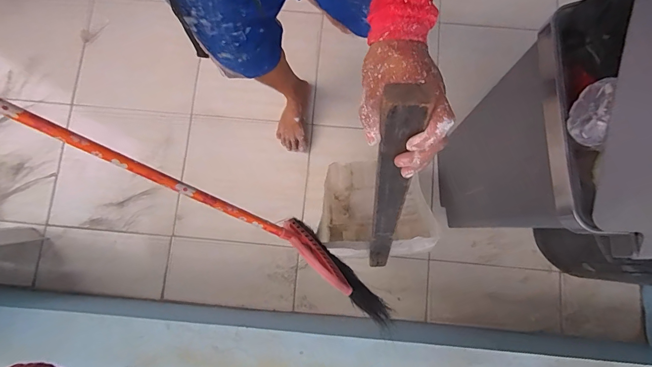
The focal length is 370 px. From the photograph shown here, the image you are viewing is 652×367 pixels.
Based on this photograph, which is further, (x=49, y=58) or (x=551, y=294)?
(x=49, y=58)

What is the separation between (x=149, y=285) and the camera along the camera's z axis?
44.66 inches

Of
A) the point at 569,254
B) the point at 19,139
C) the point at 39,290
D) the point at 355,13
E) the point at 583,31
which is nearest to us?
the point at 583,31

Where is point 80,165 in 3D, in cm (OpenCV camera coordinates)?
(-79.4, -5.7, 121.4)

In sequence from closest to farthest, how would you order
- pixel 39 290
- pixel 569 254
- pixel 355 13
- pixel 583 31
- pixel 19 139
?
pixel 583 31
pixel 355 13
pixel 569 254
pixel 39 290
pixel 19 139

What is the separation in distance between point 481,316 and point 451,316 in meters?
0.09

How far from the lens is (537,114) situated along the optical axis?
22.44 inches

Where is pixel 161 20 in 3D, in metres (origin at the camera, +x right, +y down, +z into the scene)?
(-0.560, -0.555, 1.275)

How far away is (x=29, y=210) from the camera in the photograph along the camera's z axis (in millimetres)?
1197

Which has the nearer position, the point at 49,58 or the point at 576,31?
the point at 576,31

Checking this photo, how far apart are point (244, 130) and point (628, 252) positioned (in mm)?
1031

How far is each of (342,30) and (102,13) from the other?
82.9 centimetres

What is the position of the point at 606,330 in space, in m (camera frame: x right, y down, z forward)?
(0.814, 0.428, 1.089)

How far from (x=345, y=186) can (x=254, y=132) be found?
362 mm

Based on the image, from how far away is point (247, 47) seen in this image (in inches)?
30.75

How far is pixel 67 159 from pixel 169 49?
0.49 meters

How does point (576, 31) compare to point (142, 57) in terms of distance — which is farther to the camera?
point (142, 57)

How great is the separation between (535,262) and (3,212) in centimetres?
168.7

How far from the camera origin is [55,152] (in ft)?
4.02

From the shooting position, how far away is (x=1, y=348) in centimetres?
90.2

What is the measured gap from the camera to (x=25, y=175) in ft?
3.97

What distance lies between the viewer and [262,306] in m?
1.14

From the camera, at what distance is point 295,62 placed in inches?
47.90
